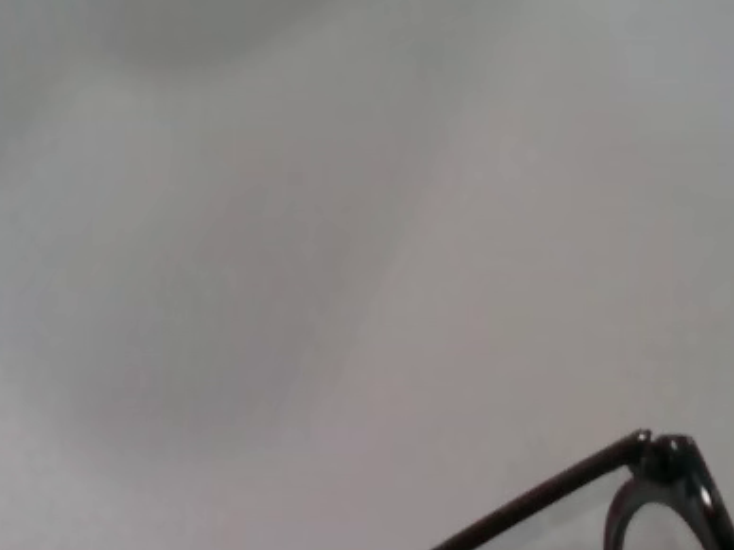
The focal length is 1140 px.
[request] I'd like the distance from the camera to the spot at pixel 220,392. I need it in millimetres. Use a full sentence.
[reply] From the lens, the spot at pixel 220,392 is about 215 millimetres away.
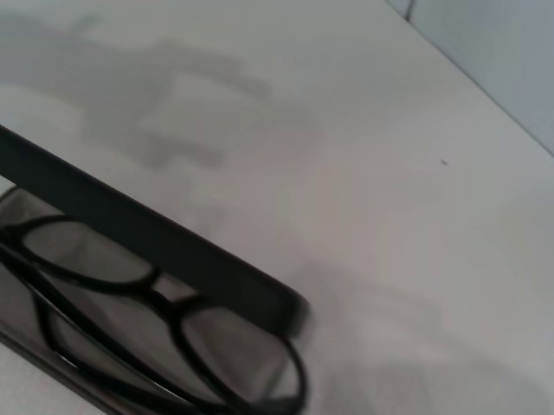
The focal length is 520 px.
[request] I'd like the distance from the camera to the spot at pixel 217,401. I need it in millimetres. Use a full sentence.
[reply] From the lens, the spot at pixel 217,401 is about 244 millimetres away.
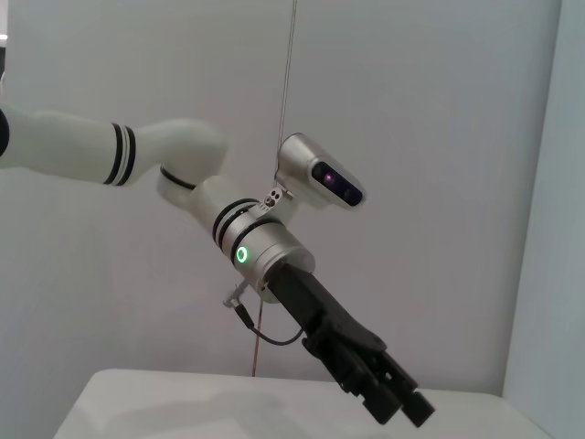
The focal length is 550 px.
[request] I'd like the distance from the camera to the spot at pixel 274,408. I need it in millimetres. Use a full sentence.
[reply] From the lens, the spot at pixel 274,408 is about 678 millimetres away.
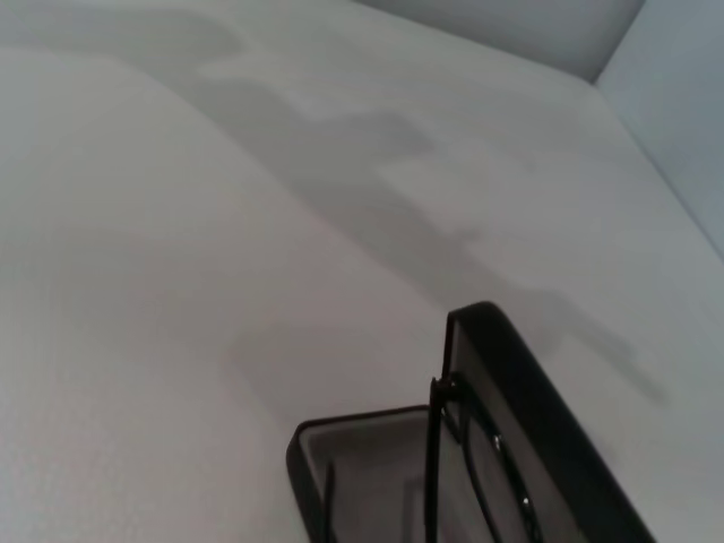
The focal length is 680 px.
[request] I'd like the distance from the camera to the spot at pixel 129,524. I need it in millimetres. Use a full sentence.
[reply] From the lens, the spot at pixel 129,524 is about 204 millimetres away.
